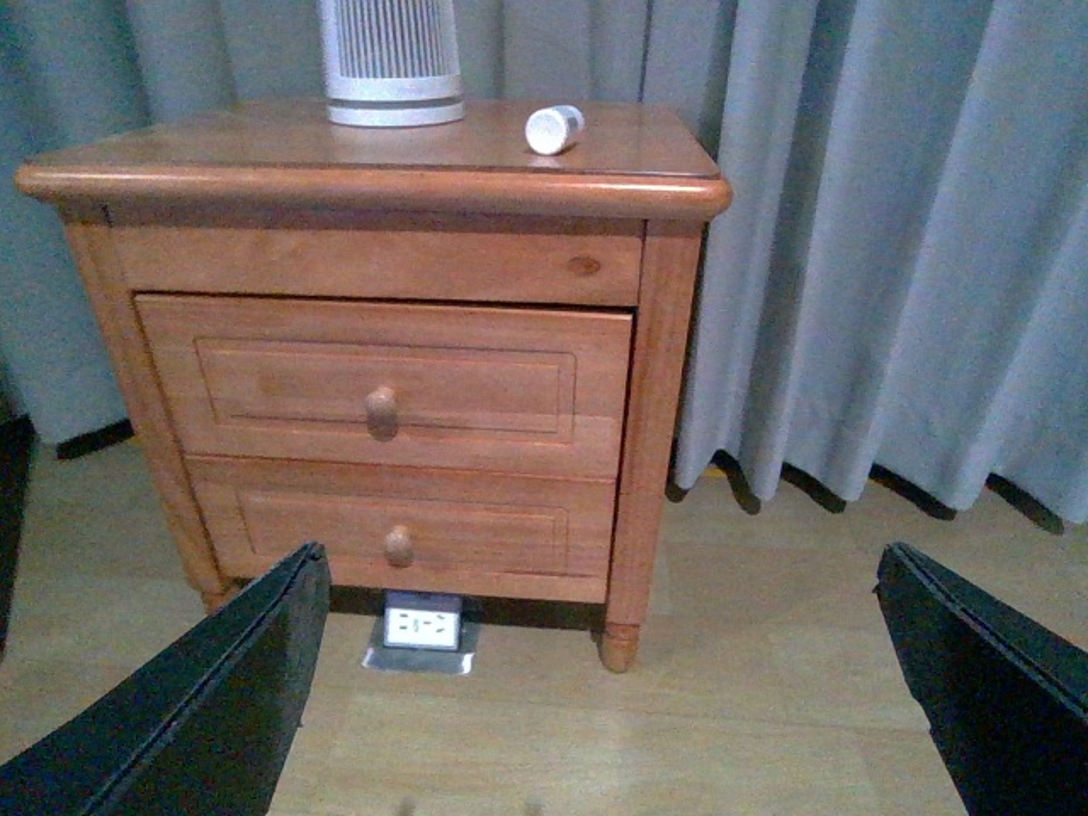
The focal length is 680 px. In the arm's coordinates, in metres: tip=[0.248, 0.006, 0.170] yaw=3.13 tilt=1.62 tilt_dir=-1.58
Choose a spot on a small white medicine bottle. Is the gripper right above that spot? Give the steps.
Small white medicine bottle: at (553, 130)
Spot straight below the gripper: below the picture
Offset right in the picture ≈ -0.003 m
Offset up in the picture ≈ 0.426 m
Picture right, in the arm's axes = (cos(yaw), sin(yaw)) = (cos(3.13), sin(3.13)) = (-1.000, 0.012)
Picture up, in the arm's axes = (-sin(yaw), cos(yaw)) = (-0.012, -1.000)
Move = offset right × picture right + offset up × picture up = -0.003 × (-1.000, 0.012) + 0.426 × (-0.012, -1.000) = (-0.002, -0.426) m
Goal = tip + move = (0.248, 0.006) + (-0.002, -0.426) = (0.246, -0.420) m
Length of the move = √((-0.002)² + (-0.426)²) = 0.426 m
Lined up (within 0.02 m)? 0.426 ≥ 0.02, so no
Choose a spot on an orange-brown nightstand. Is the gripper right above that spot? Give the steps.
Orange-brown nightstand: at (663, 340)
Spot straight below the gripper: below the picture
Offset right in the picture ≈ 0.074 m
Offset up in the picture ≈ 0.380 m
Picture right, in the arm's axes = (cos(yaw), sin(yaw)) = (cos(3.13), sin(3.13)) = (-1.000, 0.012)
Picture up, in the arm's axes = (-sin(yaw), cos(yaw)) = (-0.012, -1.000)
Move = offset right × picture right + offset up × picture up = 0.074 × (-1.000, 0.012) + 0.380 × (-0.012, -1.000) = (-0.079, -0.379) m
Goal = tip + move = (0.248, 0.006) + (-0.079, -0.379) = (0.169, -0.373) m
Length of the move = √((-0.079)² + (-0.379)²) = 0.387 m
Lined up (within 0.02 m)? 0.387 ≥ 0.02, so no
